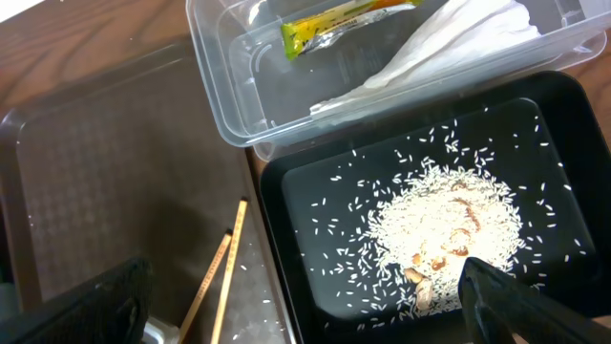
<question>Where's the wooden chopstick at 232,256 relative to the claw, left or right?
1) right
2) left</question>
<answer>2</answer>
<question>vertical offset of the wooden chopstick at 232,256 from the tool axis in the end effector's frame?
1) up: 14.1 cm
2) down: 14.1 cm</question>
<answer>2</answer>
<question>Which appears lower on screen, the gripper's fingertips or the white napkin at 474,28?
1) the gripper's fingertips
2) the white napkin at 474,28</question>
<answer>1</answer>
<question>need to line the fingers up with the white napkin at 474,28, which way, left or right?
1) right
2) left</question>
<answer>1</answer>
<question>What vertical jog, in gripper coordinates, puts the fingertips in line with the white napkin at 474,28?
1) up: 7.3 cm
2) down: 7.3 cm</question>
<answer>1</answer>
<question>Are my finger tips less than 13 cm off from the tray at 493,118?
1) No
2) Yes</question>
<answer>1</answer>
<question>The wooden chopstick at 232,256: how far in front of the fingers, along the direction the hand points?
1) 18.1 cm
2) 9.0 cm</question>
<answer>1</answer>
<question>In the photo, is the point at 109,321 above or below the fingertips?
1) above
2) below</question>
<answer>2</answer>
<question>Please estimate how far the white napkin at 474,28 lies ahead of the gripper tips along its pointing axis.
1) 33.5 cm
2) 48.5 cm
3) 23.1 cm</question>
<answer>3</answer>
